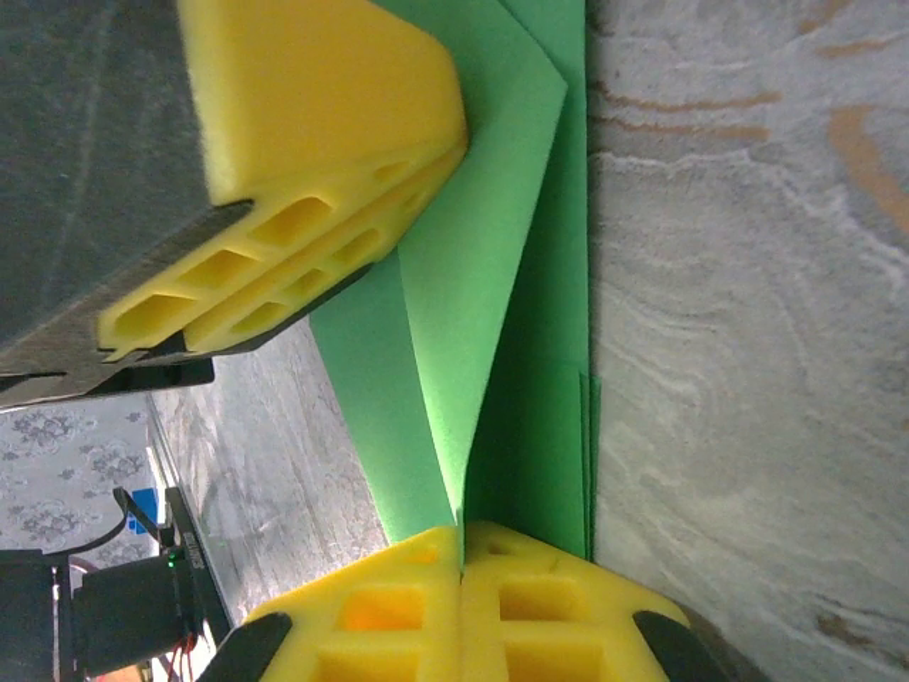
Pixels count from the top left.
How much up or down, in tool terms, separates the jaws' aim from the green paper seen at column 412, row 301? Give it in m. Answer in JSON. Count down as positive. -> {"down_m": -0.034}
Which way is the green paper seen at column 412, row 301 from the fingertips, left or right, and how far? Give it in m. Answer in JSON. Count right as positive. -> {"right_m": -0.009}
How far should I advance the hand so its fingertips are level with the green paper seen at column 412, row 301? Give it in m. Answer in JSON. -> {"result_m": 0.029}
